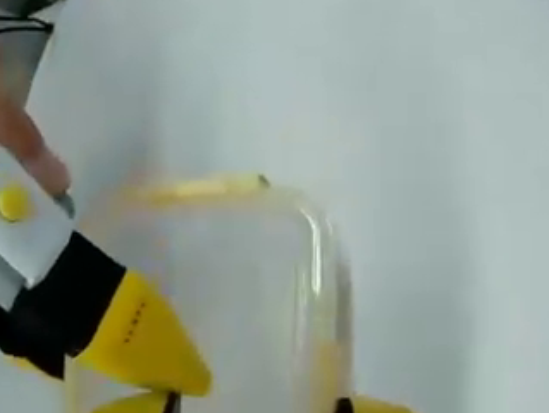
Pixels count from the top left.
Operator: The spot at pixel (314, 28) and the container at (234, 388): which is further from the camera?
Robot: spot at pixel (314, 28)
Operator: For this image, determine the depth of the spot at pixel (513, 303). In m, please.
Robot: 0.161
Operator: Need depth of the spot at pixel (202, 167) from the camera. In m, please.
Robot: 0.232
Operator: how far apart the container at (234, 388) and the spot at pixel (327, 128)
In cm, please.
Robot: 16.1
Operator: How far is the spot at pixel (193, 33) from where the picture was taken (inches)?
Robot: 10.7
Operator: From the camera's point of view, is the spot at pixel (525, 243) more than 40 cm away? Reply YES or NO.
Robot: NO.
